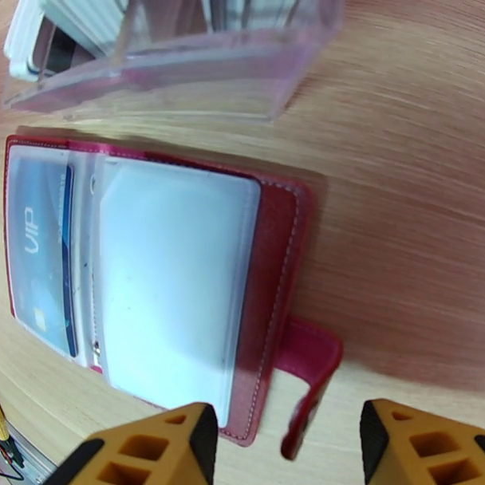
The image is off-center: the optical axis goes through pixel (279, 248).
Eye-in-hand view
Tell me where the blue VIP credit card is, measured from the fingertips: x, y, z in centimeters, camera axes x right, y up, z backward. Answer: (-10.5, 7.5, -1.9)
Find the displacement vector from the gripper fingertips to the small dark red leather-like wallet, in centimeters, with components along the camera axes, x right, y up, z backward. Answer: (-7.4, 7.6, -1.4)
